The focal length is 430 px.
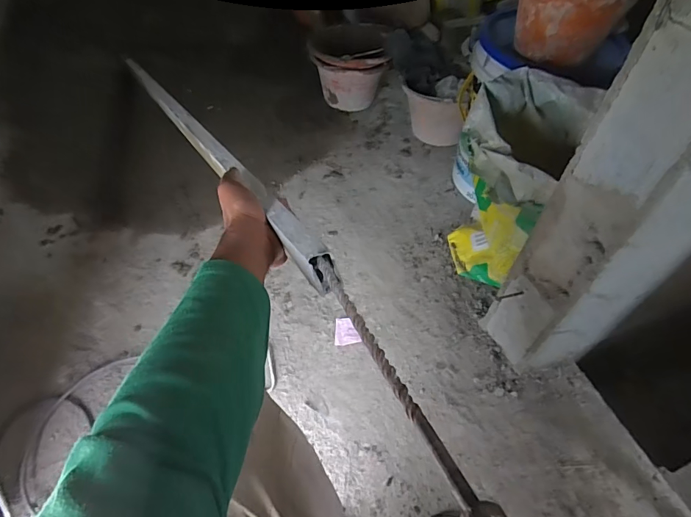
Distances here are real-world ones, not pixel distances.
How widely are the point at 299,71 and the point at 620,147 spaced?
123.6 centimetres

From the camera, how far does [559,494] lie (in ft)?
2.326

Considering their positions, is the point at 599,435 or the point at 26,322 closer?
the point at 599,435

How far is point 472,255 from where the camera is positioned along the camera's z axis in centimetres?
99.2

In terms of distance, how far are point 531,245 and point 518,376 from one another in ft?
0.924

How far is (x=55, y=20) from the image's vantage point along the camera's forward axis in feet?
4.924

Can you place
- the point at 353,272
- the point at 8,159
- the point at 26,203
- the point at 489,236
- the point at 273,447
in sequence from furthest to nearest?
1. the point at 8,159
2. the point at 26,203
3. the point at 353,272
4. the point at 489,236
5. the point at 273,447

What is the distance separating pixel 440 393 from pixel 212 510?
625 mm

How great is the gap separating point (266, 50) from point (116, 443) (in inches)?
61.68

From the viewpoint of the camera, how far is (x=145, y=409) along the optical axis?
0.906ft

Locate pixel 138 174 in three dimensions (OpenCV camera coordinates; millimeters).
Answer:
(-589, -240, 1231)

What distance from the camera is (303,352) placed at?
864mm

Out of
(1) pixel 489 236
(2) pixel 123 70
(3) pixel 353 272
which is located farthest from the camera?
(2) pixel 123 70

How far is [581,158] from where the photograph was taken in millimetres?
553

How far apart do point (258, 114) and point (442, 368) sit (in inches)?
37.50

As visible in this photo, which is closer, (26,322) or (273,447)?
(273,447)

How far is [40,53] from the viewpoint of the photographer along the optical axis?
142.3 centimetres

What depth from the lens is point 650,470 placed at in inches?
28.69

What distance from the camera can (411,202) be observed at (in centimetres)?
113.3

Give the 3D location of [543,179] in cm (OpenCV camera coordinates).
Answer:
(33.1, -13.2, 72.2)

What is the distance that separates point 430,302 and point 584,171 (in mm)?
456

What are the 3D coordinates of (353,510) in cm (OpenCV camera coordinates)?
(1.2, 40.3, 69.1)

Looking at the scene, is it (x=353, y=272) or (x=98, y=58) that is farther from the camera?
(x=98, y=58)
